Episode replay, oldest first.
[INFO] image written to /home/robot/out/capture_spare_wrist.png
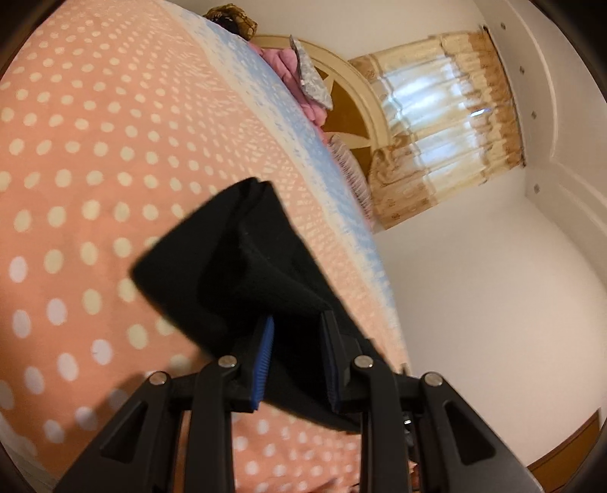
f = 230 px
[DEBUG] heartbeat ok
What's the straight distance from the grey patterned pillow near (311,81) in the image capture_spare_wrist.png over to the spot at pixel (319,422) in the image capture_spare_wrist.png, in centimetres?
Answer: Estimated: 139 centimetres.
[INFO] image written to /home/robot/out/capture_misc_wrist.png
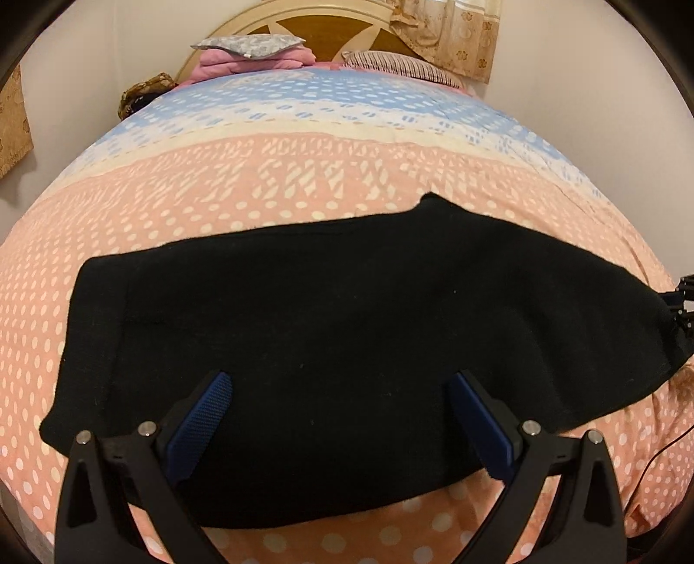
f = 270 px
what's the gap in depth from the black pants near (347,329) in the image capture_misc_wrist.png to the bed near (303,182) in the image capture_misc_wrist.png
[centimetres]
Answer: Estimated 11 centimetres.
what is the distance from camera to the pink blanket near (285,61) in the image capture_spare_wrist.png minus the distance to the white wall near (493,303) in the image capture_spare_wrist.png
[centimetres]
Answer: -37 centimetres.
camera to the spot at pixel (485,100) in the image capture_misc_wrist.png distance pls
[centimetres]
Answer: Close to 132 centimetres.
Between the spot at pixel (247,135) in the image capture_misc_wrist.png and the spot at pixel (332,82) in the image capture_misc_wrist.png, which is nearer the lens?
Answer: The closer one is the spot at pixel (247,135) in the image capture_misc_wrist.png.
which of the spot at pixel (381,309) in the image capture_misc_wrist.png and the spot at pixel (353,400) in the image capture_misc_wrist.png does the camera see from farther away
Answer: The spot at pixel (381,309) in the image capture_misc_wrist.png is farther.
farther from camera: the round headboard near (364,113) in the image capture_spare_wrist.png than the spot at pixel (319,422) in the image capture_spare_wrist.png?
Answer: Yes.
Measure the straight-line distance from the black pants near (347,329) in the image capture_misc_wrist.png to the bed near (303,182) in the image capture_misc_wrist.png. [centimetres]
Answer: Close to 16 centimetres.
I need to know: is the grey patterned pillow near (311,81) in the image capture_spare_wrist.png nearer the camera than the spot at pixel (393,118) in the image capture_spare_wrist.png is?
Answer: Yes.
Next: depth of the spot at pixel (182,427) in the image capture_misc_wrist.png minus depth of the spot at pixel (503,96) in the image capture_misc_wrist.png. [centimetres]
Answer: Close to -116 centimetres.
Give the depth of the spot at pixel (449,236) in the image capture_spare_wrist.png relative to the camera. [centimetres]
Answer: Around 181 centimetres.
